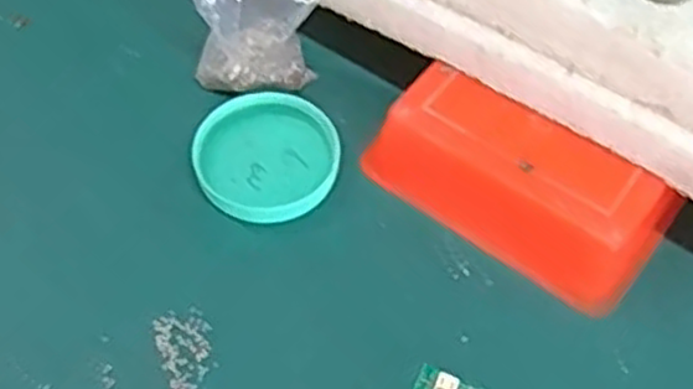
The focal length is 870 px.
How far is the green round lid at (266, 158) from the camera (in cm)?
41.0
